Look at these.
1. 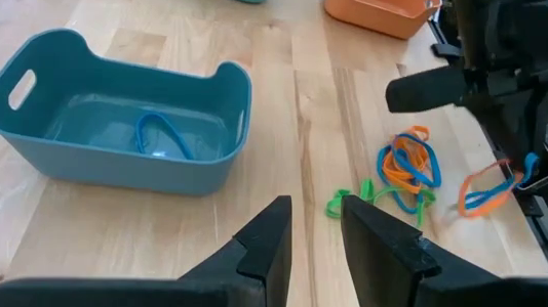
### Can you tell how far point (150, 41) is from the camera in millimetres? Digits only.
349

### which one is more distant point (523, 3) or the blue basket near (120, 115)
blue basket near (120, 115)

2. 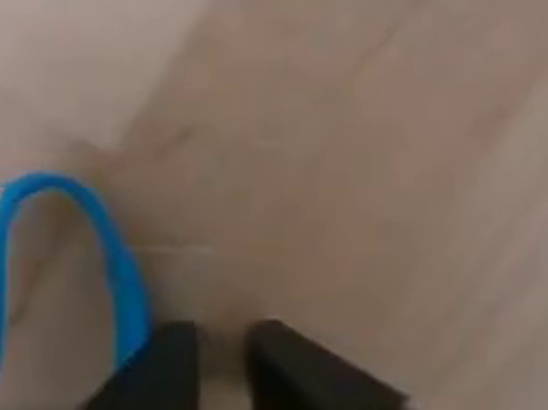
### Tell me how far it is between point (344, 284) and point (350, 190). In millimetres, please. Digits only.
14

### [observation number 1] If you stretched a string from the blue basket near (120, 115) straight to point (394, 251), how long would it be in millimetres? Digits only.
266

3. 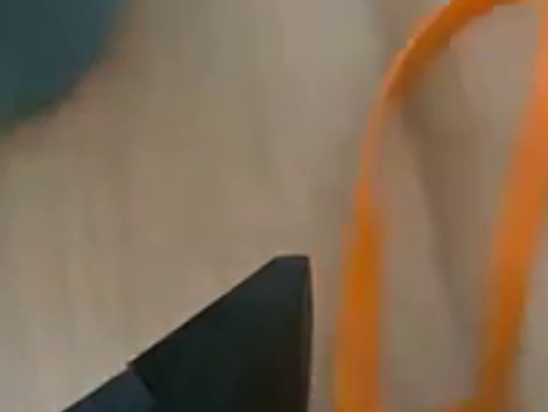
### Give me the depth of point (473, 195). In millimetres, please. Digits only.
128

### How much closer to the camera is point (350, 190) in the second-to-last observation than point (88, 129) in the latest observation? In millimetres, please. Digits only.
41

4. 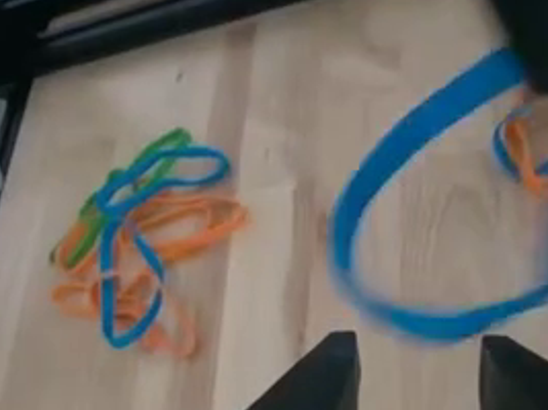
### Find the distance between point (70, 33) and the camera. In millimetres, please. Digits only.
483

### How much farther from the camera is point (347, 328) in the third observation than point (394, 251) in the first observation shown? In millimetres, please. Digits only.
58

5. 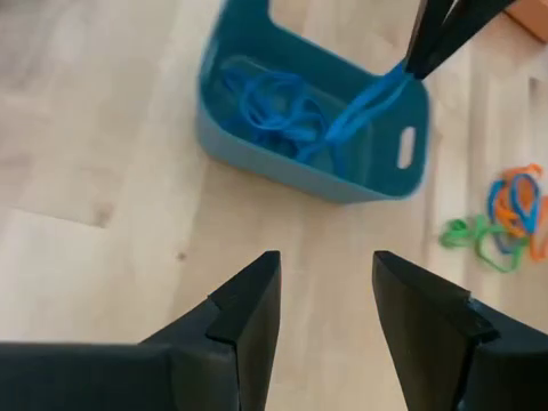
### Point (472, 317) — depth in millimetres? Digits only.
64

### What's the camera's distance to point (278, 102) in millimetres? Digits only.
277

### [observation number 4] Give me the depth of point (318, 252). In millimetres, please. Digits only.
325

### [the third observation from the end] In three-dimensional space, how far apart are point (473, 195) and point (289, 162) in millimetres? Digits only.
28

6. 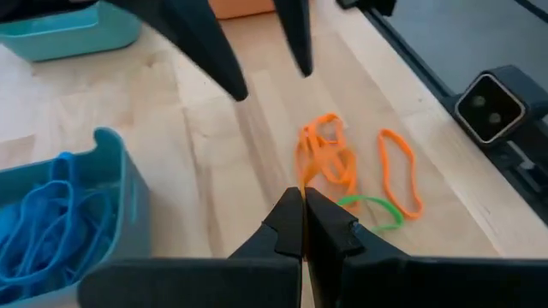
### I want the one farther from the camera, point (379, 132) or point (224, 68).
point (379, 132)

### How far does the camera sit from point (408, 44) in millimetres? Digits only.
304

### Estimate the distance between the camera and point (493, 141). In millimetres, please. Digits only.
213

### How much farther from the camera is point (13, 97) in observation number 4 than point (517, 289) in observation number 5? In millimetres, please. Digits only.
169

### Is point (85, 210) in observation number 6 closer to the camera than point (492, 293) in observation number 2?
No.

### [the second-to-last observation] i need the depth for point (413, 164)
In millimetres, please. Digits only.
250

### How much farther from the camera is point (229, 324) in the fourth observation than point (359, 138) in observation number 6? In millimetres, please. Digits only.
89

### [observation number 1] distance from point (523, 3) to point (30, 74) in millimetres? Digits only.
380

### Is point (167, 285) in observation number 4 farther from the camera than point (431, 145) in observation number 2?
Yes.

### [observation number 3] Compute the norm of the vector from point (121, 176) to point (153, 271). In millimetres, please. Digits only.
17

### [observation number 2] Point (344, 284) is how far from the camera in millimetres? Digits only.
105

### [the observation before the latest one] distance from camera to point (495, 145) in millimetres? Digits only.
366

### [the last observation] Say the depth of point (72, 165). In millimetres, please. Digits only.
198

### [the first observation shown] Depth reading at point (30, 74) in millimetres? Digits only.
289

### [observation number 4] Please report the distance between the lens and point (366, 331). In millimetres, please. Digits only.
294

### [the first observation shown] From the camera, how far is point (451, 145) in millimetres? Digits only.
357

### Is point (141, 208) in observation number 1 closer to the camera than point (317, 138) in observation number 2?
No.

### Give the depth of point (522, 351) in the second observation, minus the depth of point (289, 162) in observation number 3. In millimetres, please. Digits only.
-24

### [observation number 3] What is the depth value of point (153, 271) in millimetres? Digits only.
134

